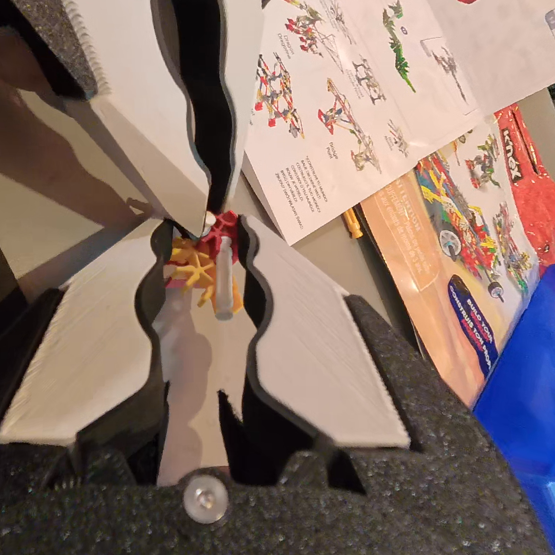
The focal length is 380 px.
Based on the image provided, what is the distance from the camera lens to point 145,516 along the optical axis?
4.9cm

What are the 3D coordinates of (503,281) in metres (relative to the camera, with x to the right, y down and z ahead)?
(0.173, 0.002, 0.348)

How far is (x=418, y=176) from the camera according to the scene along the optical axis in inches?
11.41

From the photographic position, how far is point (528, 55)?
13.78 inches

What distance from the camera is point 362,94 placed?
0.769 ft

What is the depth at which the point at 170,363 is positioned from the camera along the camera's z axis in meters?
0.147

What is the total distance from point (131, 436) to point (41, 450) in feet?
0.053

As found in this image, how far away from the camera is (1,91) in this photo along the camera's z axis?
0.376 feet

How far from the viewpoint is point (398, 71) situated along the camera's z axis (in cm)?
27.5

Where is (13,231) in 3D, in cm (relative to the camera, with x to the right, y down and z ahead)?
(-8.9, -1.5, 11.3)

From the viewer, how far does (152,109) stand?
0.084 metres

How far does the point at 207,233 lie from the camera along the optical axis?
0.135 metres

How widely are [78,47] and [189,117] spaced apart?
1.33 inches

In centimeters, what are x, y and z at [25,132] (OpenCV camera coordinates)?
(-9.0, -5.1, 11.9)
